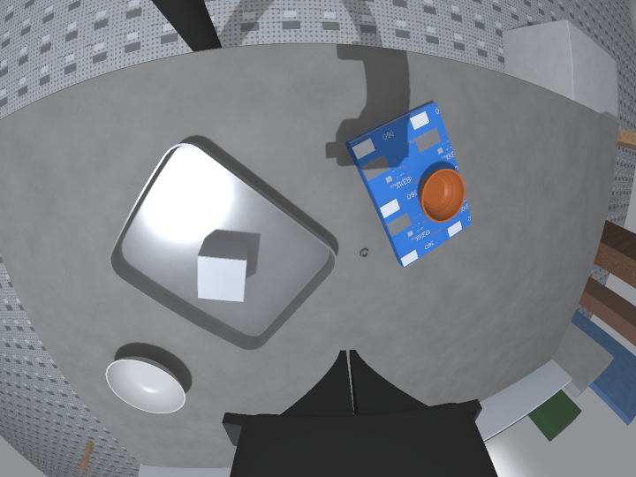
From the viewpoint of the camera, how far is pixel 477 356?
651 mm

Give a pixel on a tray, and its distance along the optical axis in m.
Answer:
(220, 212), 0.368 m

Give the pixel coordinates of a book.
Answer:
[401,176]

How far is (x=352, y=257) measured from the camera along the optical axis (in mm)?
441

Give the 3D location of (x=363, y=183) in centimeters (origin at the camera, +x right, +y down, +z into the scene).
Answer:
(6.6, -8.0, 40.0)

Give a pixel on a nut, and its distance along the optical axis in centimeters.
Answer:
[362,251], 43.4 centimeters

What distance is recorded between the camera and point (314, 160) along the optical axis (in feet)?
1.223

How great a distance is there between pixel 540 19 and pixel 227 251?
7.502 feet

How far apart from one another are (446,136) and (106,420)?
0.978m

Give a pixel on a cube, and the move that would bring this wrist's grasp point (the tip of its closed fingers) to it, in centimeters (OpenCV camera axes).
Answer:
[222,269], offset (-13.3, -1.8, 20.1)

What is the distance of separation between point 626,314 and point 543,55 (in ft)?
5.181

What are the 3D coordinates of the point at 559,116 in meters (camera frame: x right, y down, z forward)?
(0.546, -0.276, 0.432)

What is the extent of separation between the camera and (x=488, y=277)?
1.766ft

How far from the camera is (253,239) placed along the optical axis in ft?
1.289

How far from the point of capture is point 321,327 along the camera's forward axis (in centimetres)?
48.1

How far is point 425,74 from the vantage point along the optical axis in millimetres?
355

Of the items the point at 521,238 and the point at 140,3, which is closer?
the point at 521,238

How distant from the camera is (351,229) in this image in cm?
42.3

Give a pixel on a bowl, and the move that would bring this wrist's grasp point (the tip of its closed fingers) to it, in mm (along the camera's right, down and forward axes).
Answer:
[442,194], offset (177, -124, 274)

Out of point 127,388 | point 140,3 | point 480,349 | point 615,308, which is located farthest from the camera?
point 615,308

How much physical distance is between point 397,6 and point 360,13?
0.196m

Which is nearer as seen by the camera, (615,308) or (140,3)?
(140,3)
